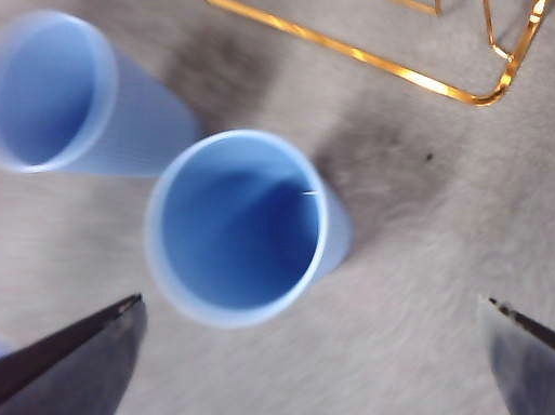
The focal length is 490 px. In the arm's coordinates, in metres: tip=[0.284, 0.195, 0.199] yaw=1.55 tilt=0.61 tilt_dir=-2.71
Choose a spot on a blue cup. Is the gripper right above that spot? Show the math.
Blue cup: pixel (70, 105)
Going straight down, the gripper lands at: (410, 313)
Gap right in the image ≈ -0.201 m
Gap up in the image ≈ 0.127 m
Image right, in the arm's axes = (cos(yaw), sin(yaw)) = (cos(1.55), sin(1.55)) = (0.021, 1.000)
Image up, in the arm's axes = (-sin(yaw), cos(yaw)) = (-1.000, 0.021)
Move = gap right × image right + gap up × image up = -0.201 × (0.021, 1.000) + 0.127 × (-1.000, 0.021) = (-0.131, -0.198) m
Goal = tip + move = (0.284, 0.195) + (-0.131, -0.198) = (0.153, -0.003) m
Distance to move = √((-0.131)² + (-0.198)²) = 0.237 m
Lined up (within 0.02 m)? 0.237 ≥ 0.02, so no
